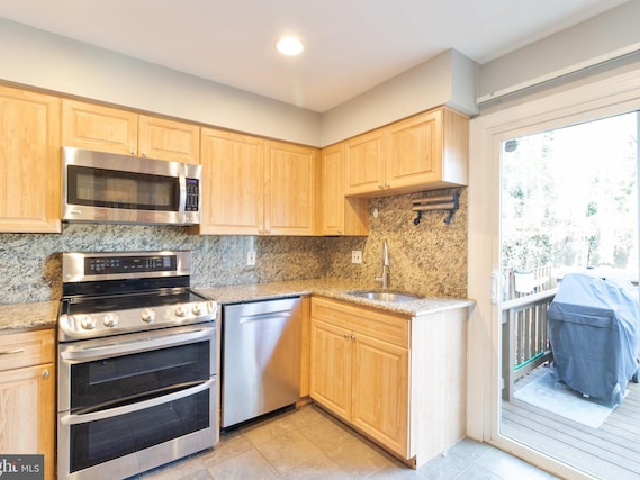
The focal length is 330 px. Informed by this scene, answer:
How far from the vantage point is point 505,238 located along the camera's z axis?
214cm

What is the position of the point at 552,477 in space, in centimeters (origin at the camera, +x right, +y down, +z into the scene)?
(130, 133, 183)

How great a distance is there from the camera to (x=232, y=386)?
7.37ft

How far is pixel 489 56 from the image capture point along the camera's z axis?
2.07 metres

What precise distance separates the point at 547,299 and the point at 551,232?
1.46 ft

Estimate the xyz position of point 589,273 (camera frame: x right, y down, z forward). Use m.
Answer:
(1.52, 0.19, 1.83)

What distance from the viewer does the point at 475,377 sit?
7.13 feet

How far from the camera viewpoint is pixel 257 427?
2347 mm

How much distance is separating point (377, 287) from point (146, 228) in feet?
6.20

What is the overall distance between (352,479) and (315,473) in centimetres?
21

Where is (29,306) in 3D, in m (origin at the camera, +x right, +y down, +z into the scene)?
(-1.71, 0.39, 1.99)

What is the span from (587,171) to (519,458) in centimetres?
174

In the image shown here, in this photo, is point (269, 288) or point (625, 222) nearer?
point (625, 222)

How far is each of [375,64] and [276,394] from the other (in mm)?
2418

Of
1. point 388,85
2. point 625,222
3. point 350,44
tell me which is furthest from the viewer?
point 388,85

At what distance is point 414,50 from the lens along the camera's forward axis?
6.66ft

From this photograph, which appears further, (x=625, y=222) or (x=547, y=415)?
(x=547, y=415)

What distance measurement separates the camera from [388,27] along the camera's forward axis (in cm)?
182

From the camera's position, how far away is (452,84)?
201 cm

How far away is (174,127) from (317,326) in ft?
5.83

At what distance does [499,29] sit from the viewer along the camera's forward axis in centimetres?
182

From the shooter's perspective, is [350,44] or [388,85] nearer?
[350,44]

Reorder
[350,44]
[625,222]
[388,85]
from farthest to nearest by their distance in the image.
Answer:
[388,85]
[350,44]
[625,222]
